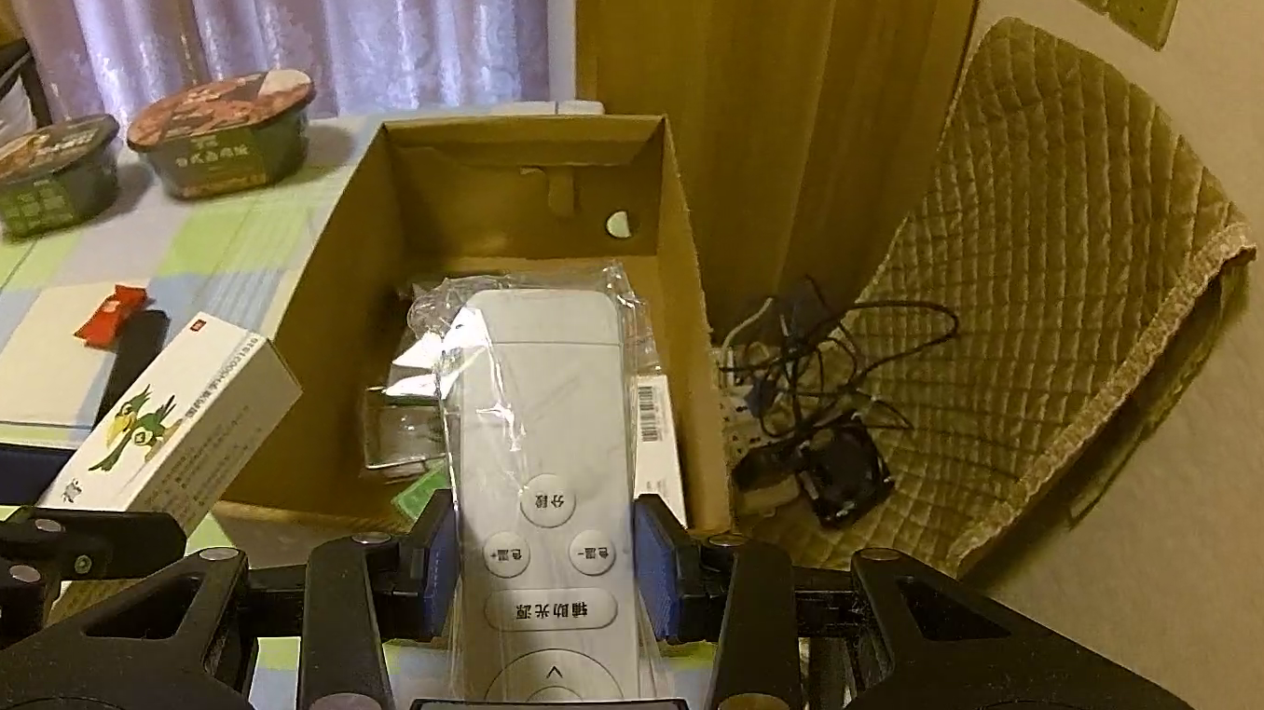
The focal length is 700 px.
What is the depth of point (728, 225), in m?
0.899
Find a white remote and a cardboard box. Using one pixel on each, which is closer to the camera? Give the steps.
White remote: pixel (537, 398), depth ≈ 13.1 cm
Cardboard box: pixel (444, 196), depth ≈ 52.4 cm
Compare the depths: 13.1 < 52.4
Closer to the camera: white remote
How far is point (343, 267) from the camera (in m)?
0.421
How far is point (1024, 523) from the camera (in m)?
0.653
